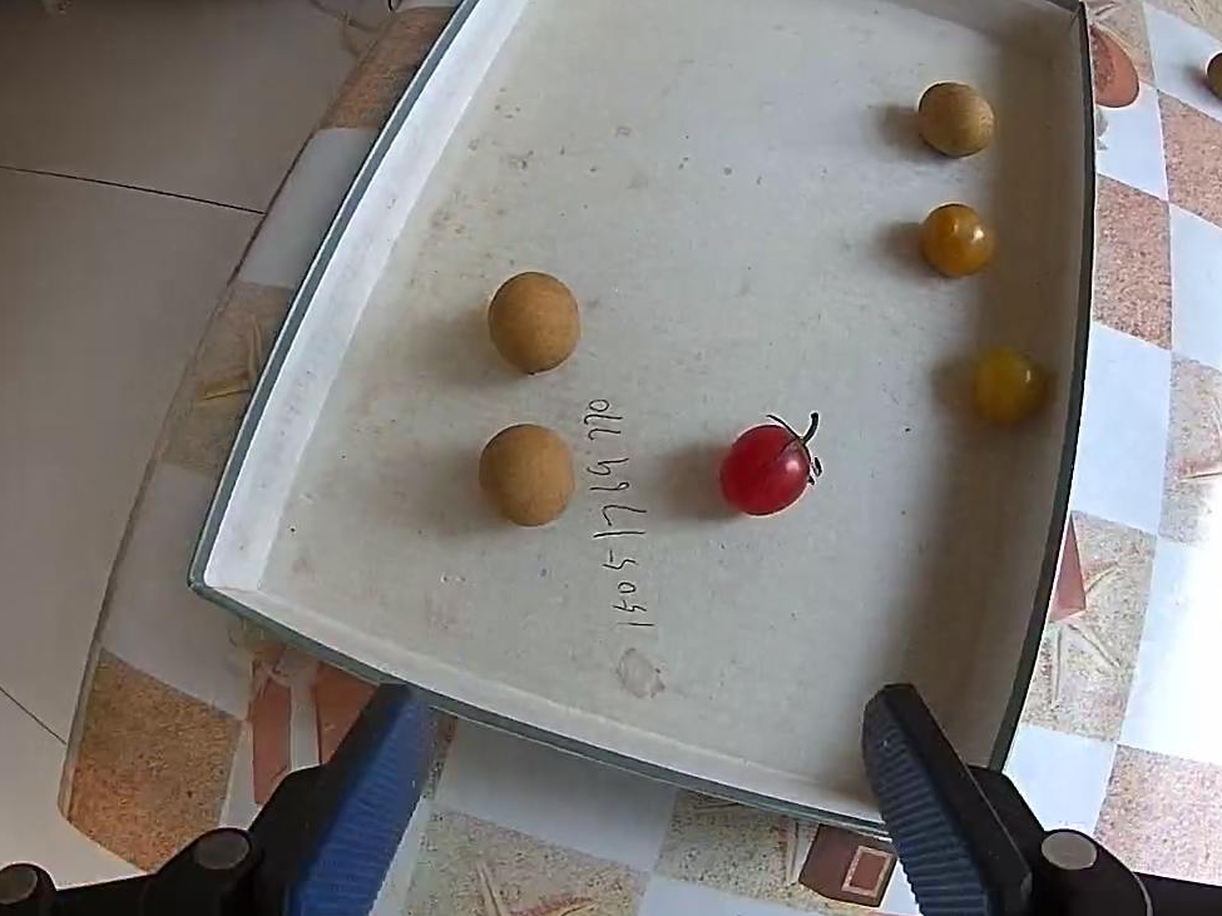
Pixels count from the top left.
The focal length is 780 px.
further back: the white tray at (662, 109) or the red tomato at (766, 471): The white tray.
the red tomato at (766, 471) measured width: 2.5 cm.
